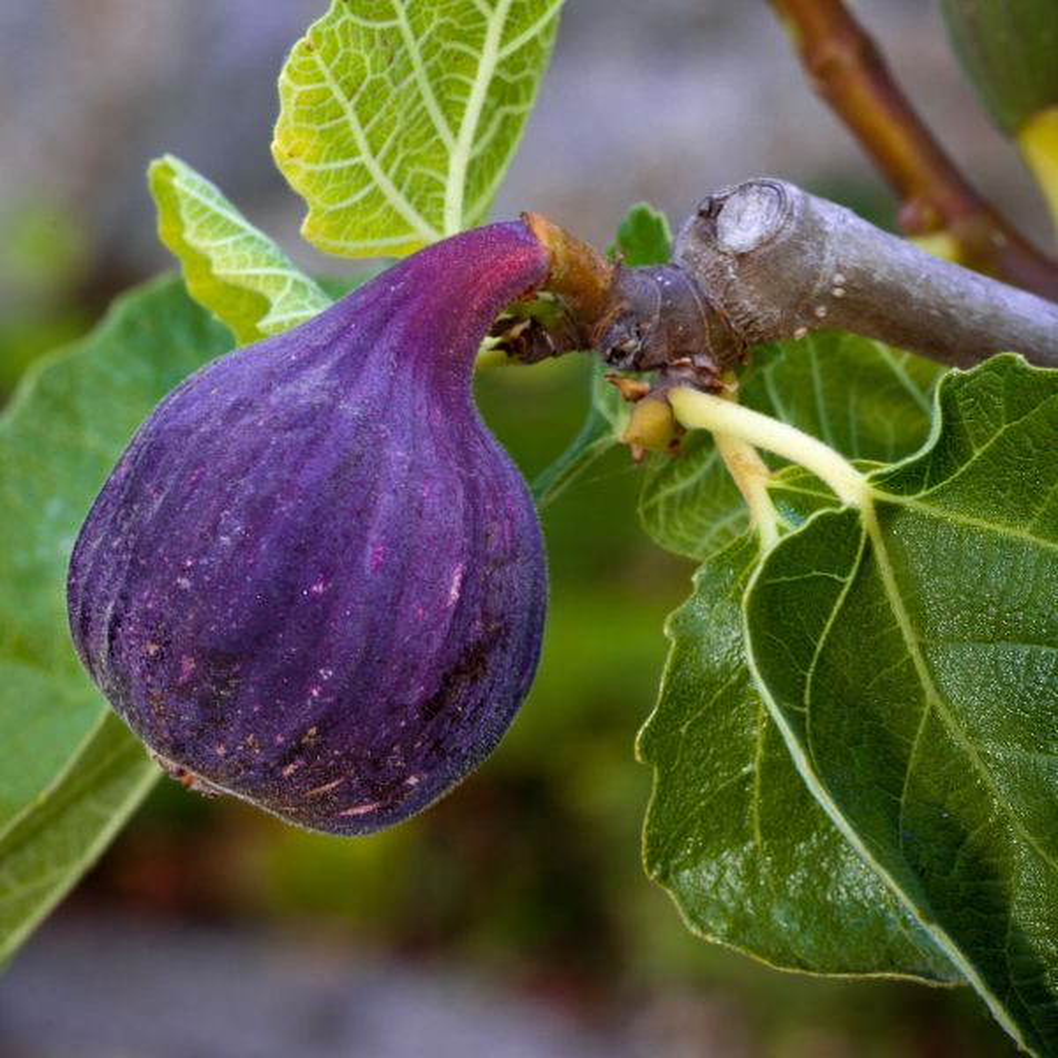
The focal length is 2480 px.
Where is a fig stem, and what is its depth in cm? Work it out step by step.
Location: (573, 268)
Edges: (536, 214), (602, 314)
Size in pixels = sqrt((602 - 536)**2 + (314 - 214)**2) = 120 px
Real size ~ 1.2 cm
Depth = focal length * real size / size in pixels = 2480 * 1.2 / 120 = 24.8 cm
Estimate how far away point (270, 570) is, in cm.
22.0
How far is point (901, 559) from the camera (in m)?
0.241
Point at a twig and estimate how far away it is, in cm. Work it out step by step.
Location: (847, 279)
Edges: (681, 233), (1055, 339)
Size in pixels = sqrt((1055 - 681)**2 + (339 - 233)**2) = 389 px
Real size ~ 3.9 cm
Depth = focal length * real size / size in pixels = 2480 * 3.9 / 389 = 24.9 cm
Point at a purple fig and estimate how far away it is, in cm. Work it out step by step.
Location: (328, 556)
Edges: (233, 789), (450, 238)
Size in pixels = sqrt((450 - 233)**2 + (789 - 238)**2) = 592 px
Real size ~ 5.4 cm
Depth = focal length * real size / size in pixels = 2480 * 5.4 / 592 = 22.6 cm
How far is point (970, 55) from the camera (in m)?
0.314
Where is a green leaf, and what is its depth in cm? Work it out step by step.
Location: (755, 812)
Edges: (670, 621), (829, 970)
Size in pixels = sqrt((829 - 670)**2 + (970 - 621)**2) = 384 px
Real size ~ 3.9 cm
Depth = focal length * real size / size in pixels = 2480 * 3.9 / 384 = 25.2 cm
